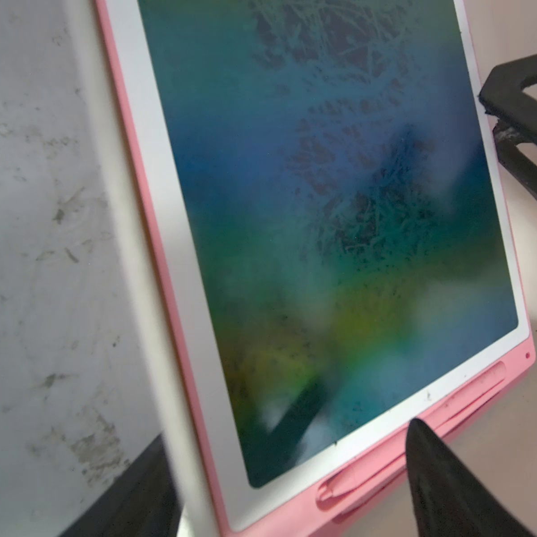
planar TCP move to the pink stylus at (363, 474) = 21 mm to the right; 25 mm down
